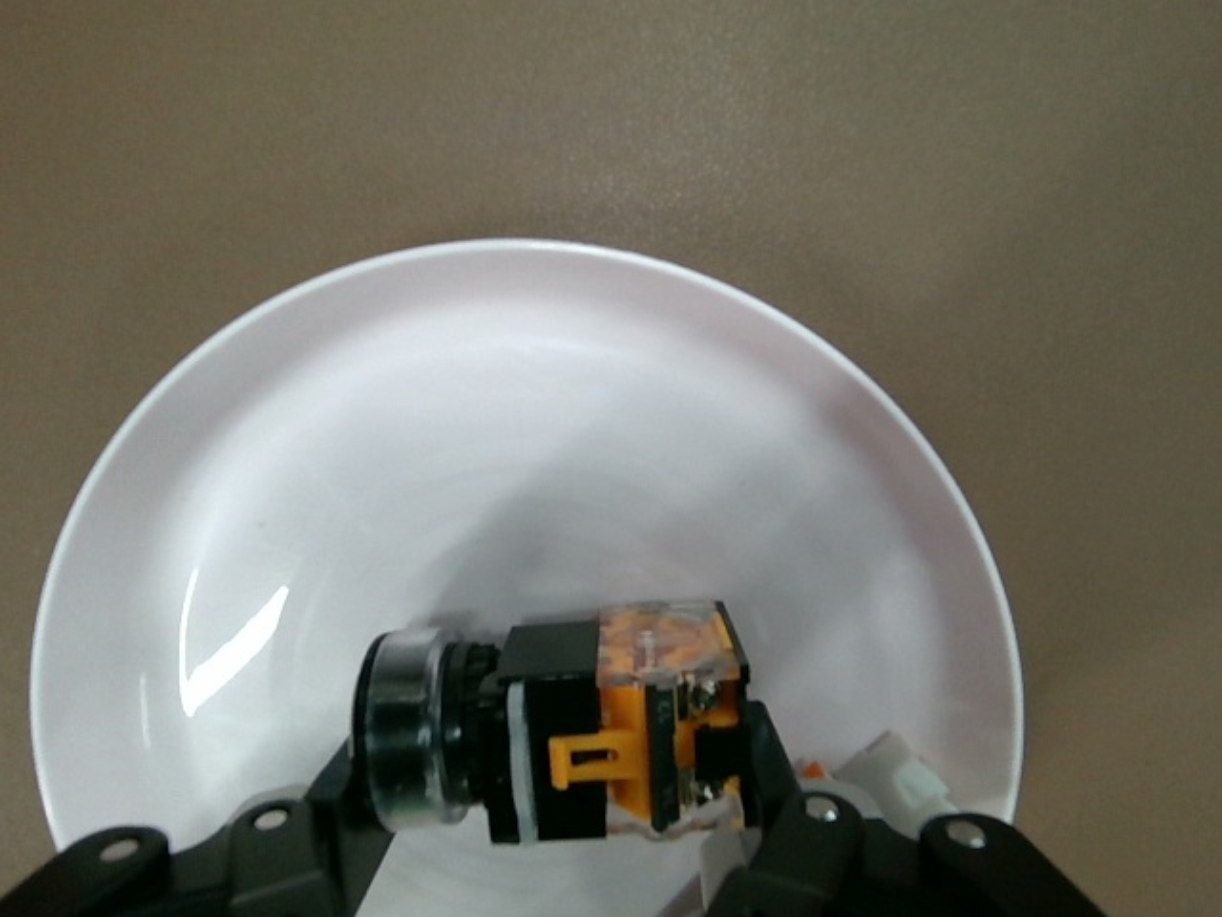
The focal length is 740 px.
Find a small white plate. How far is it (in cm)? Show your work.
Position in the image: (482, 438)
Endpoints: (55, 553), (973, 521)
Apparent span = √((973 - 55)² + (553 - 521)²) = 919 px
Actual span ≈ 16.6 cm
Depth = focal length · actual span / apparent span = 740 · 16.6 / 919 = 13.4 cm
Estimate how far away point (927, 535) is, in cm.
14.0
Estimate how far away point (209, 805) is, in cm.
15.6
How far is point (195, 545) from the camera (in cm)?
14.8
